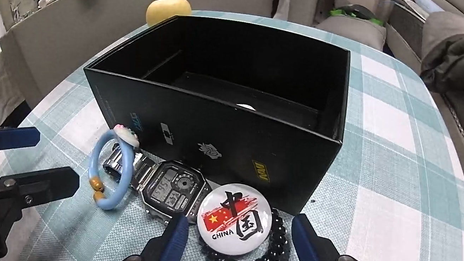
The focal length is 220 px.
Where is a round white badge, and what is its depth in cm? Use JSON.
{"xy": [235, 215], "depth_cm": 12.1}
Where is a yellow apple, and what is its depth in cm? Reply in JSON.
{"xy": [160, 10], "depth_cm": 25.9}
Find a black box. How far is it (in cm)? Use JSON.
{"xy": [243, 69], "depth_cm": 20.2}
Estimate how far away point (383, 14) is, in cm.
110.9
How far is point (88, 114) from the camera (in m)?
0.195
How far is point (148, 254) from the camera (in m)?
0.077
